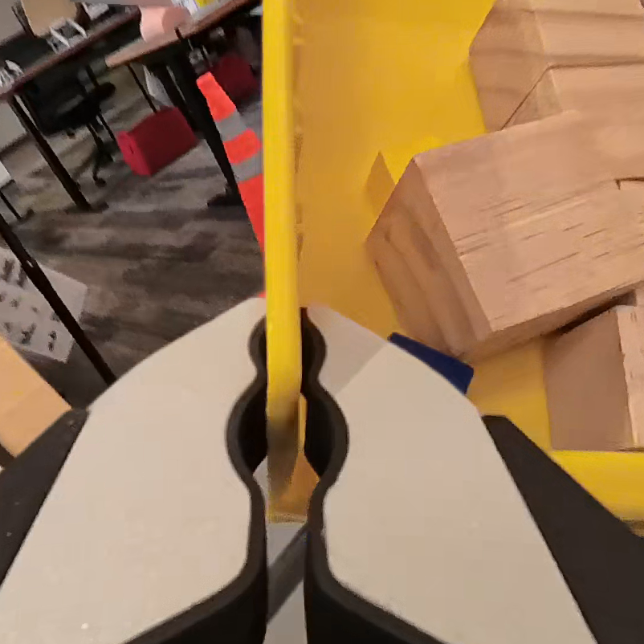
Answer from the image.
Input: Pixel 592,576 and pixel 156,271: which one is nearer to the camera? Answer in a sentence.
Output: In this photo, of pixel 592,576 and pixel 156,271, the one closer to the camera is pixel 592,576.
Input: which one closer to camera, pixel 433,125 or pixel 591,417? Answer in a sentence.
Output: Out of pixel 433,125 and pixel 591,417, closest to the camera is pixel 591,417.
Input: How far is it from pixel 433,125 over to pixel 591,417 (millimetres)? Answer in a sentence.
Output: distance from pixel 433,125 to pixel 591,417 is roughly 108 mm
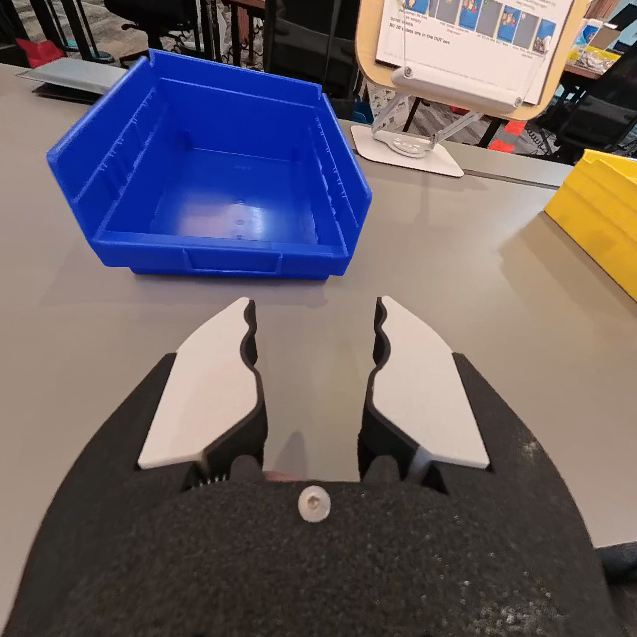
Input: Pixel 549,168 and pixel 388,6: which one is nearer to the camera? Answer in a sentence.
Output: In this photo, of pixel 549,168 and pixel 388,6, the one closer to the camera is pixel 388,6.
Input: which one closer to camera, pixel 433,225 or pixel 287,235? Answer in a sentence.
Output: Out of pixel 433,225 and pixel 287,235, closest to the camera is pixel 287,235.
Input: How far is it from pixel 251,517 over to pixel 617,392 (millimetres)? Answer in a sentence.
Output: distance from pixel 251,517 to pixel 617,392 is roughly 391 mm
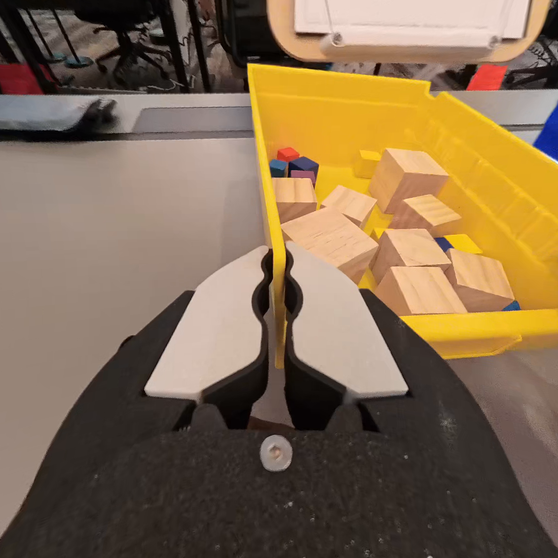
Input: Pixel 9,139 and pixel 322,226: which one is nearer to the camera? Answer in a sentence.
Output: In this photo, of pixel 9,139 and pixel 322,226, the one closer to the camera is pixel 322,226.
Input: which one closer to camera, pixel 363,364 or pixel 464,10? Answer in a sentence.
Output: Out of pixel 363,364 and pixel 464,10, closest to the camera is pixel 363,364.
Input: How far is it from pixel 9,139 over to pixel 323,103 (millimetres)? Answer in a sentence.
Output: distance from pixel 9,139 to pixel 323,103 is roughly 467 mm
